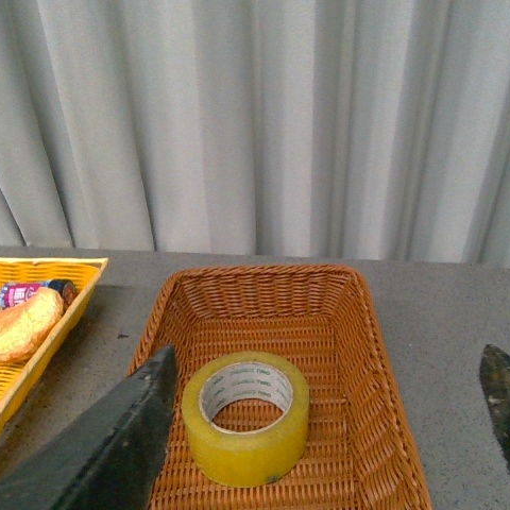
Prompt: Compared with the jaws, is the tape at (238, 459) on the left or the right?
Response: left

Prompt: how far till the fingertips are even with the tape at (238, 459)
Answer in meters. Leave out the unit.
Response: 0.127

